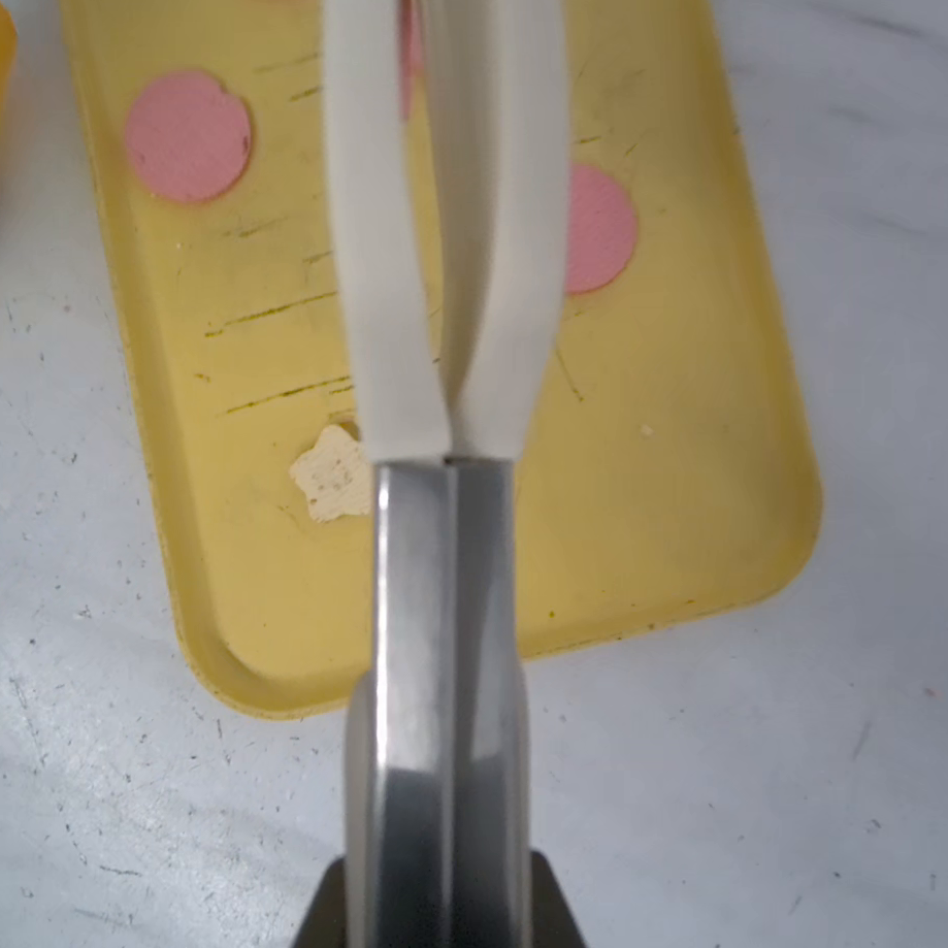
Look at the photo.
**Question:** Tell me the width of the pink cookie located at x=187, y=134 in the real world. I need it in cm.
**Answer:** Something like 4.4 centimeters.

